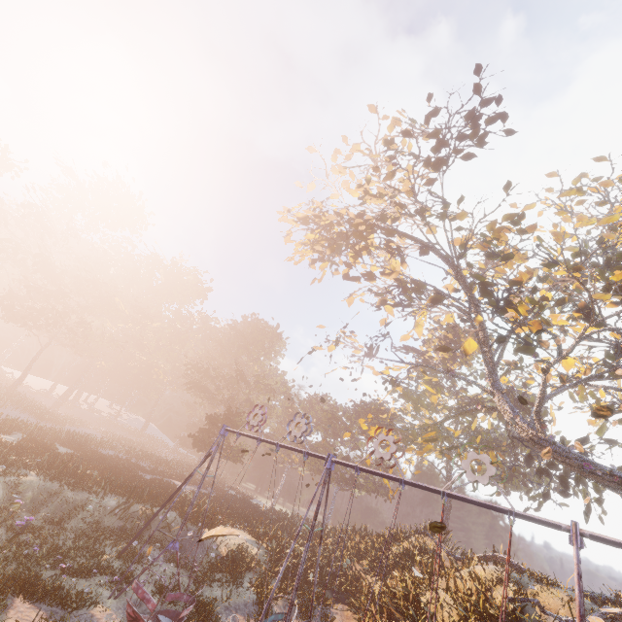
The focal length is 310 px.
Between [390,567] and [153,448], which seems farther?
[153,448]

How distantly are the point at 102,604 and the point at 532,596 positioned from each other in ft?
53.8

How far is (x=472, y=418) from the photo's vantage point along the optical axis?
34.8m

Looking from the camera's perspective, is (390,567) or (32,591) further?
(390,567)

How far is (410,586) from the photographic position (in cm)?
1452

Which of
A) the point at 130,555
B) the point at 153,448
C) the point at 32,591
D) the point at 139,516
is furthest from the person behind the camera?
the point at 153,448

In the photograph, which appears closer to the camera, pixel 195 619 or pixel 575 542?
pixel 575 542

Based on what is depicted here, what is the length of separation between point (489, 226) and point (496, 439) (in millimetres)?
31197

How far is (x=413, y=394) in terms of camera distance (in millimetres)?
39156

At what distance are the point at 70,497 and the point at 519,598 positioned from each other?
20026 millimetres

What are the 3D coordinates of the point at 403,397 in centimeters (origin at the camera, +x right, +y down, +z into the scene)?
(1127, 1044, 3775)

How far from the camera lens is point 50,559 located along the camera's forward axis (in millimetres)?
11273

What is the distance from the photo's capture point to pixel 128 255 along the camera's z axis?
61125mm

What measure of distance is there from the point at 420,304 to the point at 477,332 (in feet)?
12.3

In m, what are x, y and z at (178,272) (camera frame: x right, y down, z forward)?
(-27.57, -7.98, 64.62)

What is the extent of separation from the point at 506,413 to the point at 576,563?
13.4m

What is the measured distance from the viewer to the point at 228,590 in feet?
45.1

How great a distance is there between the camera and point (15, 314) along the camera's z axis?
4553cm

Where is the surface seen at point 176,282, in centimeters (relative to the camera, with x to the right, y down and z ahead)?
(-2732, -582, 6312)

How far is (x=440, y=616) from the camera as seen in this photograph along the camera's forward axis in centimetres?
1196

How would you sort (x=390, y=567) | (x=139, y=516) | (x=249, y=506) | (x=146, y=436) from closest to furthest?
(x=139, y=516), (x=390, y=567), (x=249, y=506), (x=146, y=436)

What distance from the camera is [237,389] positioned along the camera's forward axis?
51.0 meters

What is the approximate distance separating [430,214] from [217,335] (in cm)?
6284
